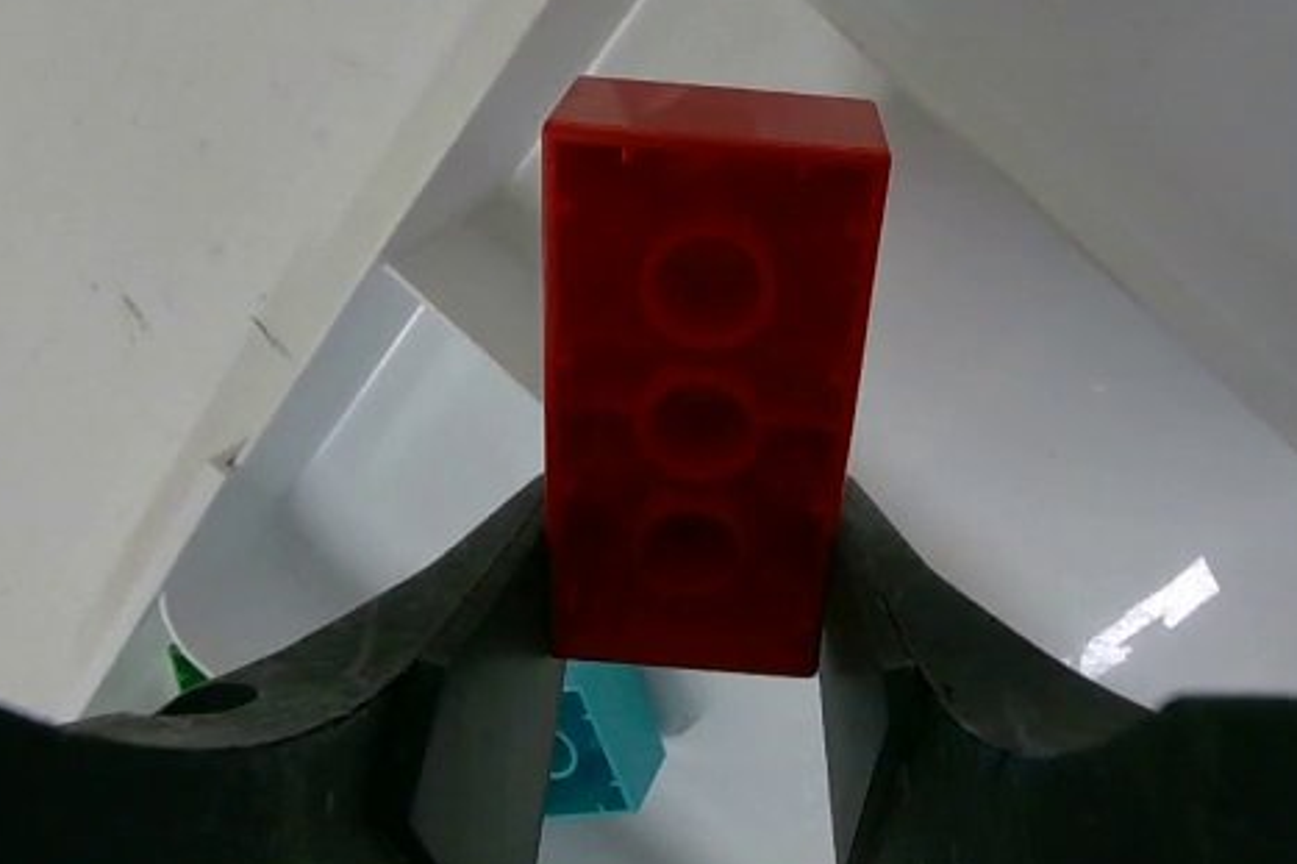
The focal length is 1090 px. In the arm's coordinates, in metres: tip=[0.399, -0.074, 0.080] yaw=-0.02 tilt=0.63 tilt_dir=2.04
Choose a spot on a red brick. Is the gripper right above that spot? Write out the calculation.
Red brick: pixel (715, 354)
Where the gripper would land: (692, 501)
Error right in the picture ≈ 0.013 m
Error up in the picture ≈ 0.031 m
Picture right, in the arm's axes = (cos(yaw), sin(yaw)) = (cos(-0.02), sin(-0.02)) = (1.000, -0.020)
Picture up, in the arm's axes = (-sin(yaw), cos(yaw)) = (0.020, 1.000)
Move = error right × picture right + error up × picture up = 0.013 × (1.000, -0.020) + 0.031 × (0.020, 1.000) = (0.014, 0.031) m
New position = tip + move = (0.399, -0.074) + (0.014, 0.031) = (0.413, -0.043) m
Distance to move = √(0.014² + 0.031²) = 0.034 m
Lined up (within 0.02 m)? 0.034 ≥ 0.02, so no
